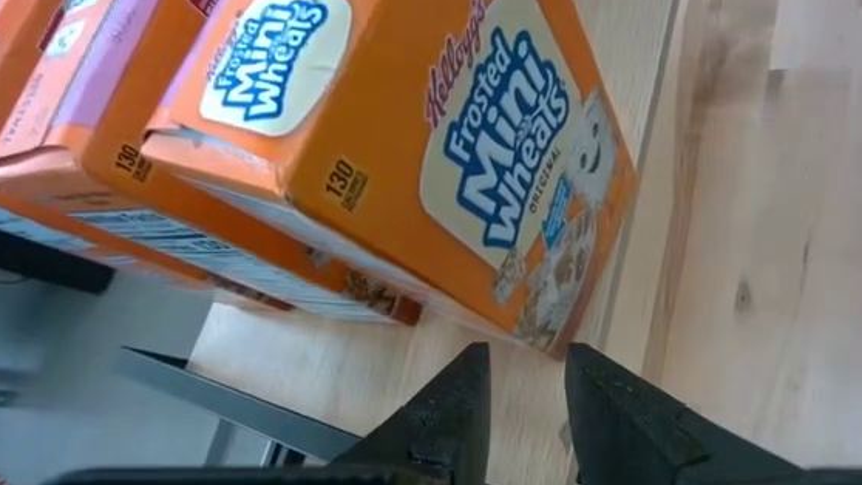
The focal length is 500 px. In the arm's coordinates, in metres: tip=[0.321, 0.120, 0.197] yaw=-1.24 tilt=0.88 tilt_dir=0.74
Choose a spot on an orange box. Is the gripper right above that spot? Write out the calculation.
Orange box: at (68, 166)
Going straight down, the gripper lands at: (661, 452)
Gap right in the image: about -0.069 m
Gap up in the image: about 0.030 m
Image right, in the arm's axes = (cos(yaw), sin(yaw)) = (cos(-1.24), sin(-1.24)) = (0.325, -0.946)
Image up, in the arm's axes = (-sin(yaw), cos(yaw)) = (0.946, 0.325)
Move = gap right * image right + gap up * image up = -0.069 * (0.325, -0.946) + 0.030 * (0.946, 0.325) = (0.006, 0.075) m
New position = tip + move = (0.321, 0.120) + (0.006, 0.075) = (0.327, 0.195) m
Distance to move = sqrt(0.006^2 + 0.075^2) = 0.075 m
Lined up (within 0.02 m)? 0.075 >= 0.02, so no
